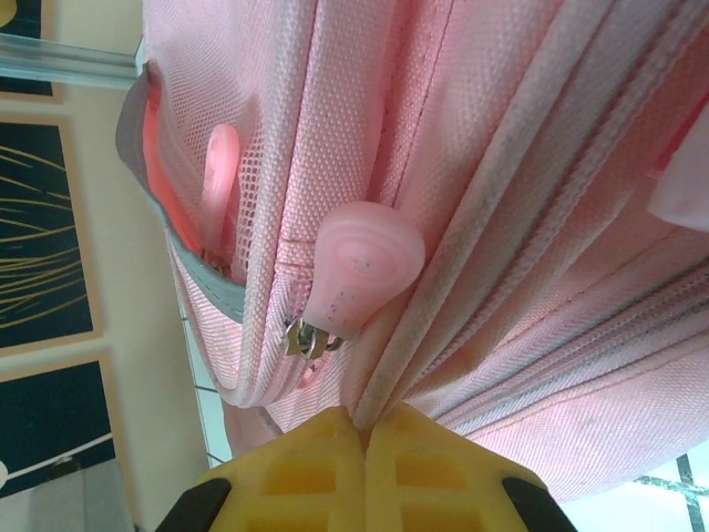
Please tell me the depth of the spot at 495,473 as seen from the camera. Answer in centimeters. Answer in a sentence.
The spot at 495,473 sits 6.3 centimeters from the camera.
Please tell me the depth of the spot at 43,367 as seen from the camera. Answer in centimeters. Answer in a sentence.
The spot at 43,367 sits 58.4 centimeters from the camera.
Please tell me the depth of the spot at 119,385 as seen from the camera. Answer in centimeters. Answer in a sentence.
The spot at 119,385 sits 62.7 centimeters from the camera.
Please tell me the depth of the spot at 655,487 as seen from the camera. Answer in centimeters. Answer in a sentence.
The spot at 655,487 sits 16.8 centimeters from the camera.
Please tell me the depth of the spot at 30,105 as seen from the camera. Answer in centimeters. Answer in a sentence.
The spot at 30,105 sits 62.3 centimeters from the camera.
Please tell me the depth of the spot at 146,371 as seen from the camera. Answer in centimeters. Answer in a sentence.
The spot at 146,371 sits 64.8 centimeters from the camera.
